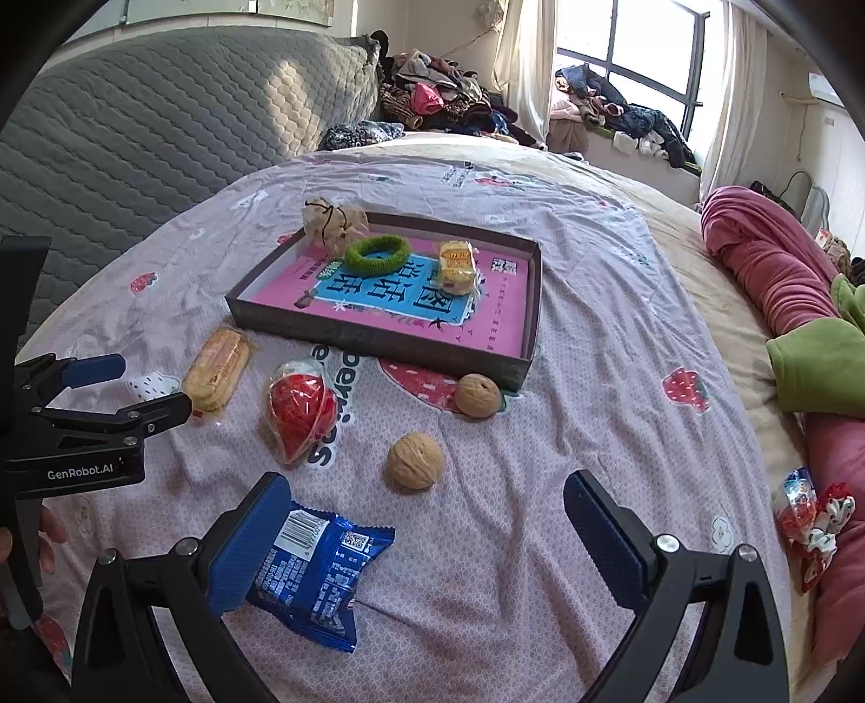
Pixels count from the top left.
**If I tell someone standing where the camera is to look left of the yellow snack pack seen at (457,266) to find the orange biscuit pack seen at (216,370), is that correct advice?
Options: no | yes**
yes

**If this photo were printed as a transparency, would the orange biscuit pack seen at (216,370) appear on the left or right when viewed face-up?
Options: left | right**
left

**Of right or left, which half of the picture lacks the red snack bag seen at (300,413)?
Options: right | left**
right

